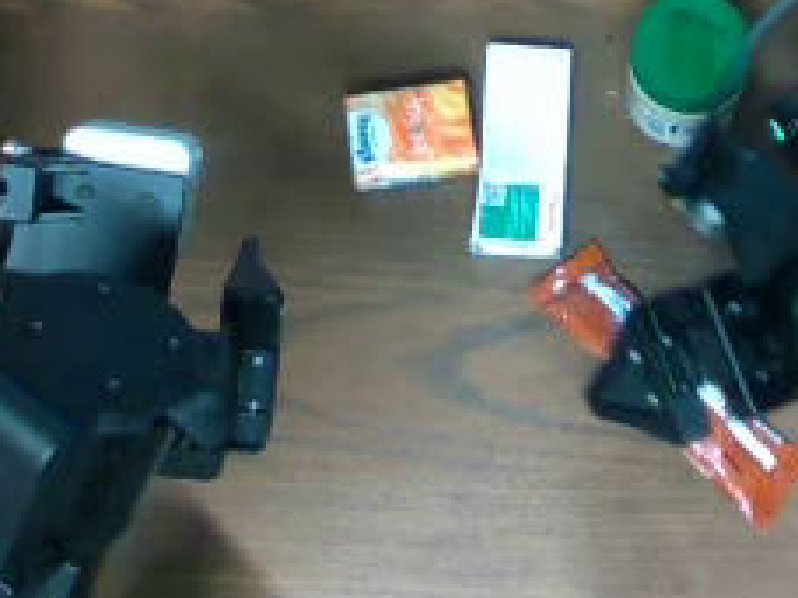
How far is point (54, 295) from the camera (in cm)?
45.0
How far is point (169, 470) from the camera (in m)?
0.576
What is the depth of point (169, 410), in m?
0.438
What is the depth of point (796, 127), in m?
0.664
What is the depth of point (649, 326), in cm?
71.0
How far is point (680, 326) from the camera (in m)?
0.718
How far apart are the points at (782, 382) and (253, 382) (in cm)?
25.3
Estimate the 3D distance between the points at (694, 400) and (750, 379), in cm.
2.9
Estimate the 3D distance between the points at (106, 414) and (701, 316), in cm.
34.2
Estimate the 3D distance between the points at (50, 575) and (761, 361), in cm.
35.2
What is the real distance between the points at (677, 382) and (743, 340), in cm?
3.6
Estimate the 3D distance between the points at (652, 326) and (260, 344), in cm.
19.8
